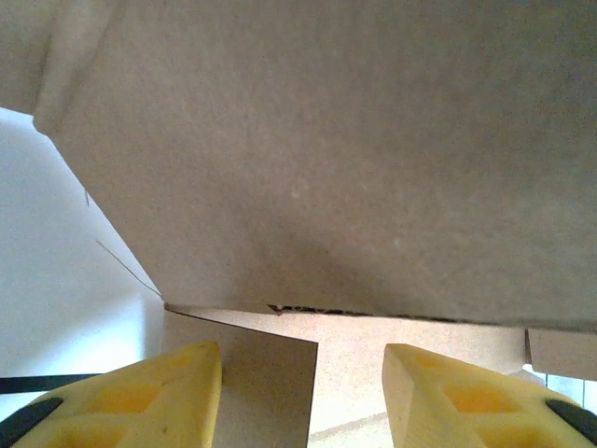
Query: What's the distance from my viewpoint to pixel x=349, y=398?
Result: 164 millimeters
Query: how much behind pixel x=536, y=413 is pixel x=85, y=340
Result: 42 millimeters
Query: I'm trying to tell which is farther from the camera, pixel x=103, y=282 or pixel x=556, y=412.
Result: Pixel x=103, y=282
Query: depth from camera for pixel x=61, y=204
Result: 99 millimeters
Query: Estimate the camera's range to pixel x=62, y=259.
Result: 99 millimeters
